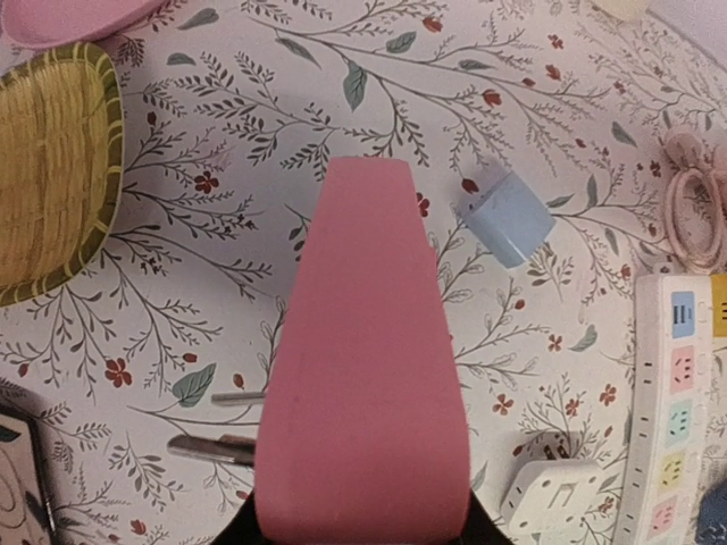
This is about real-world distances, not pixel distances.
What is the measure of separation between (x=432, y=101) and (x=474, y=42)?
7.3 centimetres

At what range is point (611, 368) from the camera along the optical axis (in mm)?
238

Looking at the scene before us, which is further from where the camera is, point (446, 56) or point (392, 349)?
point (446, 56)

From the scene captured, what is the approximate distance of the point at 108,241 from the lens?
203 millimetres

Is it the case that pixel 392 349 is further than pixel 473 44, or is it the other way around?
pixel 473 44

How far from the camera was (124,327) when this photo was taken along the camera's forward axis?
0.198 m

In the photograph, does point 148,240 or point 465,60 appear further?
point 465,60

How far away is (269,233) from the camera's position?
217 millimetres

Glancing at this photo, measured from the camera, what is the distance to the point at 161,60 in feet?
0.723

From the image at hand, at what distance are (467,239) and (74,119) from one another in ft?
0.883

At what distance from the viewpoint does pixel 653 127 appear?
27.5 cm

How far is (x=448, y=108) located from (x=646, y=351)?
0.750 feet

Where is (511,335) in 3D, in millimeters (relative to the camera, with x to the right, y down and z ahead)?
(95, 43, 230)

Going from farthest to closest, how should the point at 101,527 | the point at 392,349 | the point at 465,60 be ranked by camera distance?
the point at 465,60, the point at 101,527, the point at 392,349

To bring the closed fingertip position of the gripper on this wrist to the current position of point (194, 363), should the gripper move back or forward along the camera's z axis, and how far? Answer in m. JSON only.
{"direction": "forward", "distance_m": 0.109}

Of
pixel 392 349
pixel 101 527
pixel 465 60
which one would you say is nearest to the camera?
pixel 392 349

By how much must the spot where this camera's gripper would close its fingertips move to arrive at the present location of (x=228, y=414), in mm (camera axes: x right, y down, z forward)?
(-75, 32, 108)

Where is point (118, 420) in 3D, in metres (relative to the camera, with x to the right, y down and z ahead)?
(-0.146, 0.093, 0.190)

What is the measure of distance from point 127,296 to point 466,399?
0.697 ft

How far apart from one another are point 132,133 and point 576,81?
341 millimetres

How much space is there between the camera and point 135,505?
18.4cm

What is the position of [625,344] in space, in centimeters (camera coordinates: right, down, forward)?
(20.0, 5.8, 24.2)

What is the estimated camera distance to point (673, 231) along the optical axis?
0.846ft

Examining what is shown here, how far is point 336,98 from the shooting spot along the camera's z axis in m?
0.233

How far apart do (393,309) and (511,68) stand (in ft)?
0.879

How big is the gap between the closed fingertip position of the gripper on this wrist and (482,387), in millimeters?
151

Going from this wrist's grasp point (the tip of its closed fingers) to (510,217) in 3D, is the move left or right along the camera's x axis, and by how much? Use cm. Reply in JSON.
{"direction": "right", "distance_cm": 8.6}
